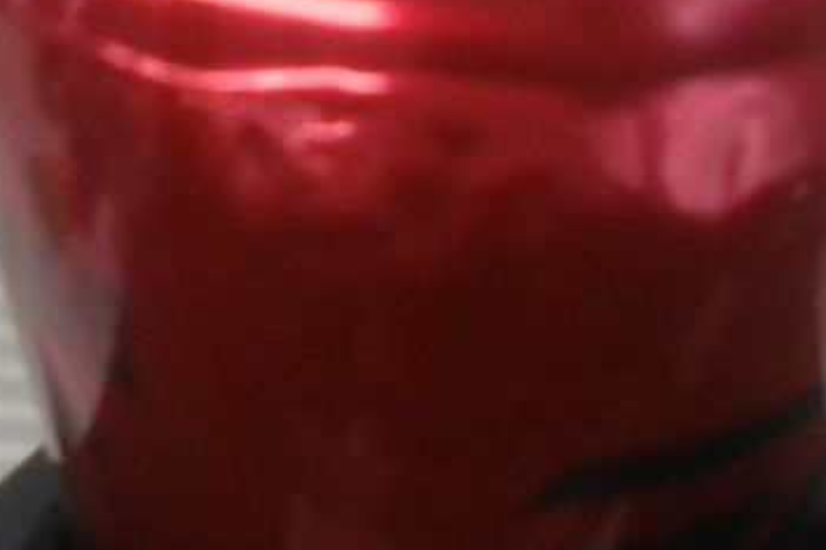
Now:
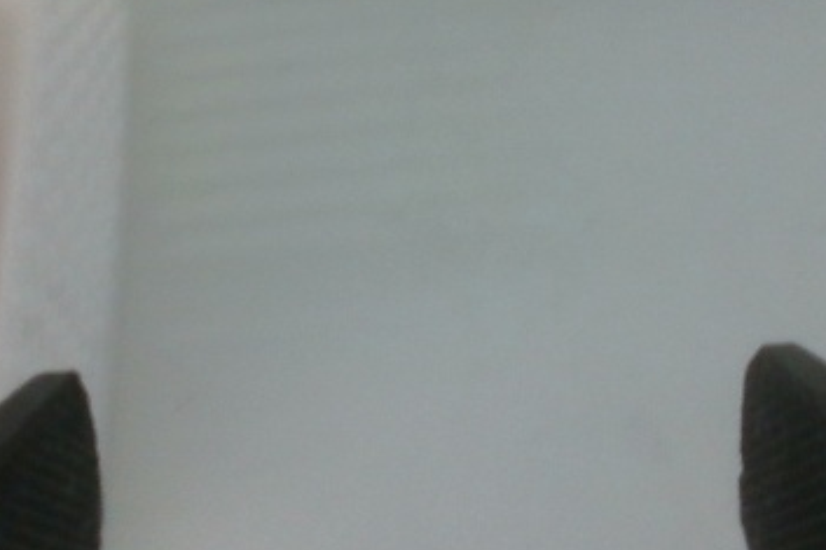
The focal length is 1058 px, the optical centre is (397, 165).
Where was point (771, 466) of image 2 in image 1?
on the gripper
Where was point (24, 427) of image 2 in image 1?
on the gripper
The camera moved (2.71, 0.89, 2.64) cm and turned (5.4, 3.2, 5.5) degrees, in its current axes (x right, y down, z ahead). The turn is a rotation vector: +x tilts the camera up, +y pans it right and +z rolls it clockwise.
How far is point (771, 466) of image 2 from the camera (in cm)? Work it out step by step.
Same point in image 1: it moves with the camera, so can't triangulate
Depth ≈ 11.2 cm
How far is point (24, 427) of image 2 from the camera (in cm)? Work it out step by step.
Same point in image 1: it moves with the camera, so can't triangulate
Depth ≈ 10.0 cm
